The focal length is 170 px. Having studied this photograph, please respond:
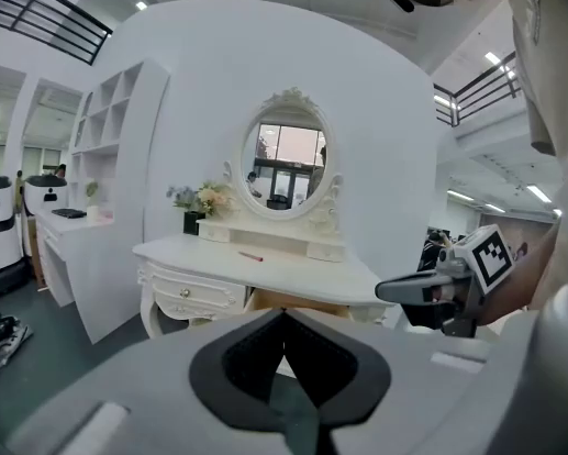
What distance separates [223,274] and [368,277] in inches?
21.52

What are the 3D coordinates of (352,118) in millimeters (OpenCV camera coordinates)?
(377, -607, 785)

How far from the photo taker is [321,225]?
85.3 centimetres

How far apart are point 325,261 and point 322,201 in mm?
302

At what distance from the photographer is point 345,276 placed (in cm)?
60.1

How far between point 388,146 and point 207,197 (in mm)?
1018

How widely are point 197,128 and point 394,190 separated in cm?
125.4

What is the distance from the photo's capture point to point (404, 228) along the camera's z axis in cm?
83.5

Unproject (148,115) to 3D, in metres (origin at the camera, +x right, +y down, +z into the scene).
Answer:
(-0.963, -0.800, 0.852)

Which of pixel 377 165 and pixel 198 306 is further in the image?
pixel 377 165

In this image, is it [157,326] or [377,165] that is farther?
[377,165]

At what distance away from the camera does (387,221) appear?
0.843 m

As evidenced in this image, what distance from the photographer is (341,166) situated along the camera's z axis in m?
0.834

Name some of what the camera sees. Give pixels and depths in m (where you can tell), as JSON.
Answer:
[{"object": "red pen", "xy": [251, 256], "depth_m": 0.671}, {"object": "oval mirror", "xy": [288, 166]}]

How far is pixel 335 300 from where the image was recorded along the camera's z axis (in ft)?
1.489

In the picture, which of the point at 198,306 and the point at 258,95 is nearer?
the point at 198,306

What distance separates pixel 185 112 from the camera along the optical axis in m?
0.895

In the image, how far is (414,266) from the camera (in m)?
0.854
